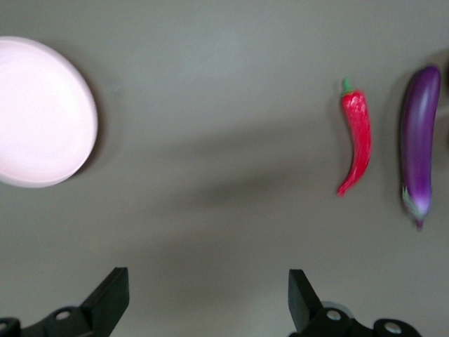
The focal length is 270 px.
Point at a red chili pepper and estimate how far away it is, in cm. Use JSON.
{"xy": [354, 105], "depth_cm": 37.9}
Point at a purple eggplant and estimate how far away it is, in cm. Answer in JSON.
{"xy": [421, 100], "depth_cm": 36.8}
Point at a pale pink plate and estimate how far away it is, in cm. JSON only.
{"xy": [49, 122], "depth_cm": 39.2}
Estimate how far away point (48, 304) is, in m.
0.484
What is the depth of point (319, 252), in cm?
46.1
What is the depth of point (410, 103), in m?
0.378
